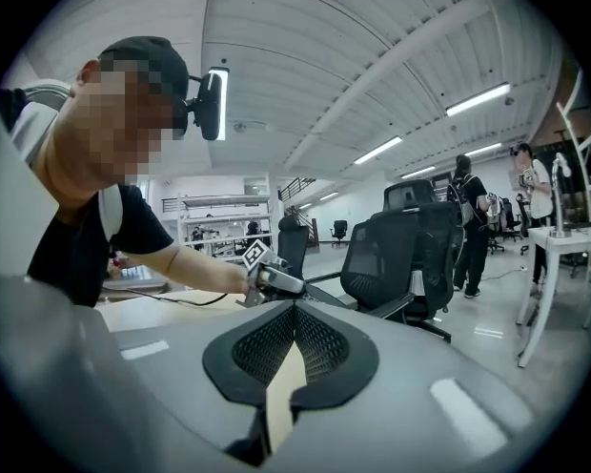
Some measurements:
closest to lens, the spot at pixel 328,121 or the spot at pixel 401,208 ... The spot at pixel 401,208.
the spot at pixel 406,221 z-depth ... 0.612 m.
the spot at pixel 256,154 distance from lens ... 3.003 m.
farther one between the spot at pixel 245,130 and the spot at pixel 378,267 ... The spot at pixel 245,130.
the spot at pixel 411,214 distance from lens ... 0.620 m.
